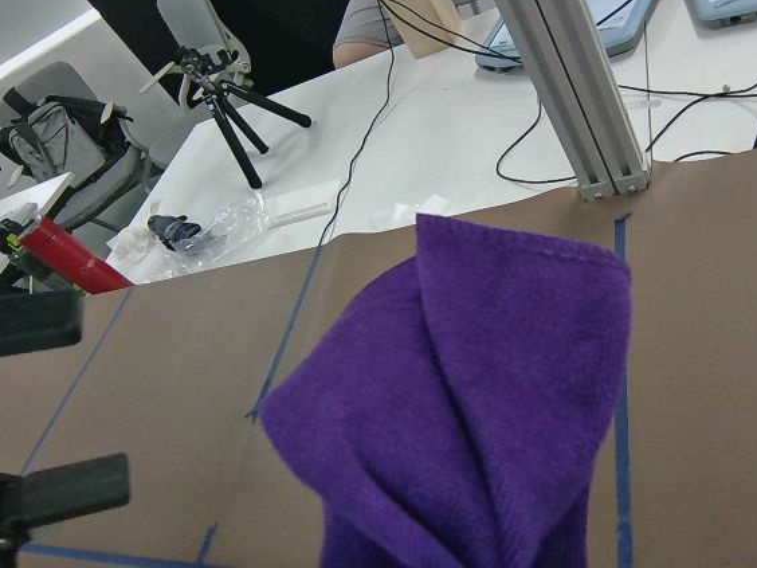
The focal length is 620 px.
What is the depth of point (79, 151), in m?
2.742
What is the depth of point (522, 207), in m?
0.682
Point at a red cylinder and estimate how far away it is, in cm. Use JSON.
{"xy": [46, 239], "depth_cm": 108.9}
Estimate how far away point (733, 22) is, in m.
0.869
